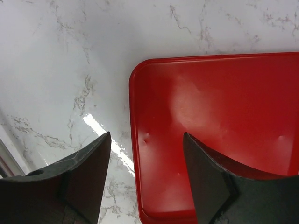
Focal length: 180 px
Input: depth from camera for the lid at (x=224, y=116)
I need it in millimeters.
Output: 183 millimeters
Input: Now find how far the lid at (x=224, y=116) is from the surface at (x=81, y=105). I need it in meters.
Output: 0.142 meters
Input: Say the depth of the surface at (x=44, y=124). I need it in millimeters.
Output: 179 millimeters
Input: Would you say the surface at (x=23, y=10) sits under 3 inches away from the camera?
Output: nope
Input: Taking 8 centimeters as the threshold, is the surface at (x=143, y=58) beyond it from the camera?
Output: yep
